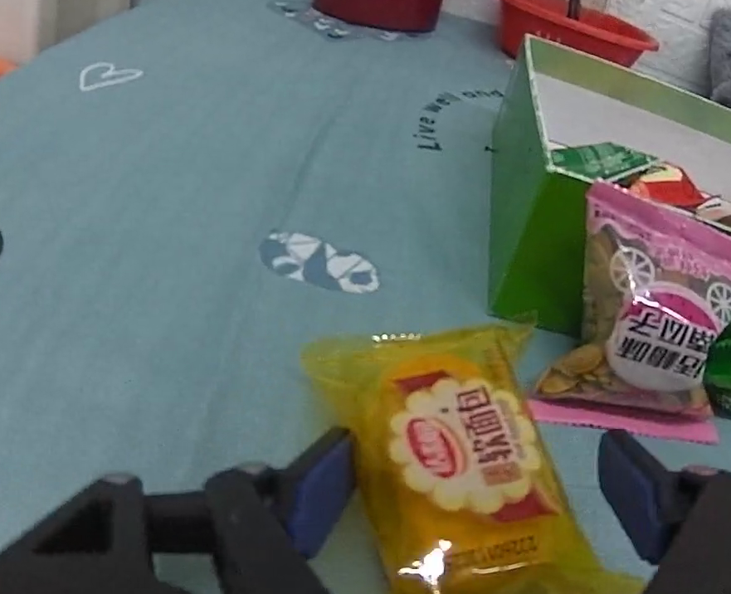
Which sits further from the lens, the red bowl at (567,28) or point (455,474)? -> The red bowl at (567,28).
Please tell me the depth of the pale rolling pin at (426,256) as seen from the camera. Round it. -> No pale rolling pin in view.
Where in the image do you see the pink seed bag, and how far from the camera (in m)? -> (647,311), 0.18 metres
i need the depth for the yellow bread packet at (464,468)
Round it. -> Roughly 0.13 metres.
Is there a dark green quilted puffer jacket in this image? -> No.
